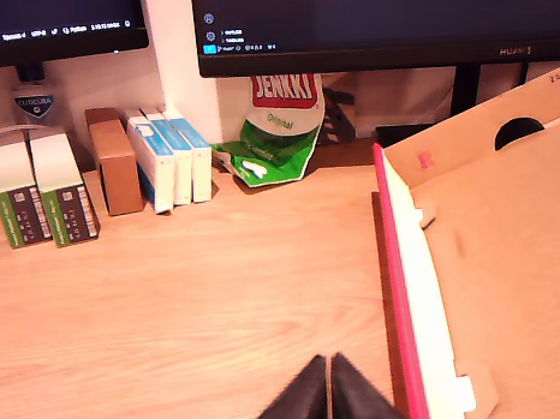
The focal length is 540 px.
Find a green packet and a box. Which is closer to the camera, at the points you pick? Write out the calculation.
Green packet: pixel (273, 149), depth: about 56.6 cm
Box: pixel (113, 155), depth: about 46.2 cm
Compare the depths: 46.2 < 56.6
Answer: box
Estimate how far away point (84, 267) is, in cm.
40.9
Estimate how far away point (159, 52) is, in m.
0.558
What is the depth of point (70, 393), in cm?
29.8
